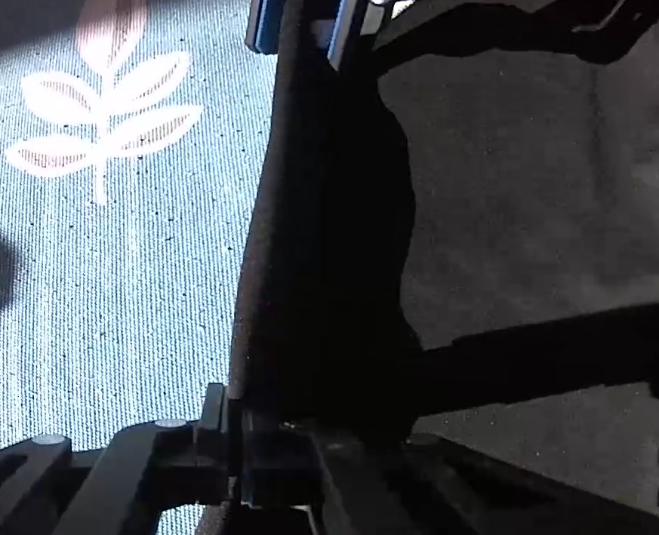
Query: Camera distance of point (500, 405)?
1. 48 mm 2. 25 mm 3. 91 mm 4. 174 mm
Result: 4
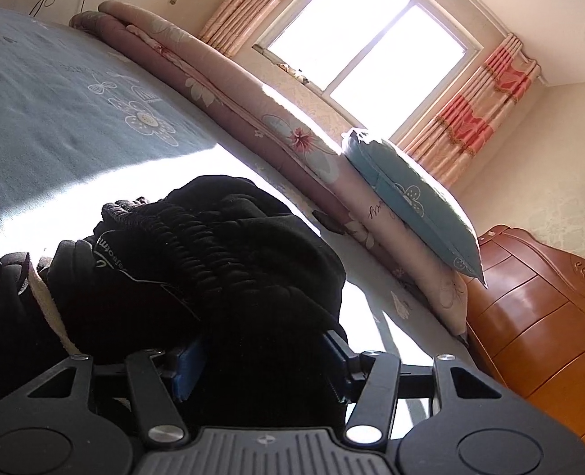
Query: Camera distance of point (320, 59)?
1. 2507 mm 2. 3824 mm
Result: 1
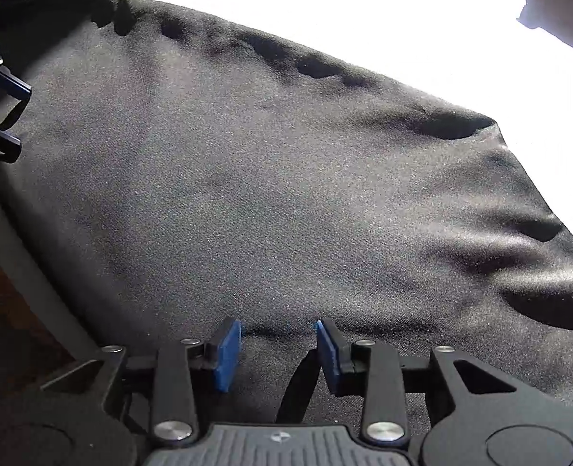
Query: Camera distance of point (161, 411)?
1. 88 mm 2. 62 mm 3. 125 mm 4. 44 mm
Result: 2
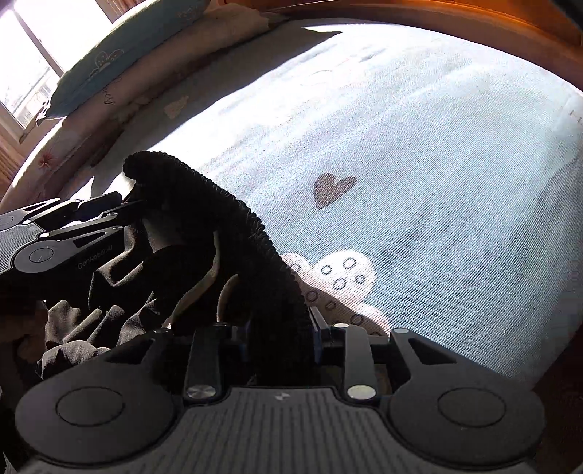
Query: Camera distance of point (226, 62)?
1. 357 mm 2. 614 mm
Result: 2
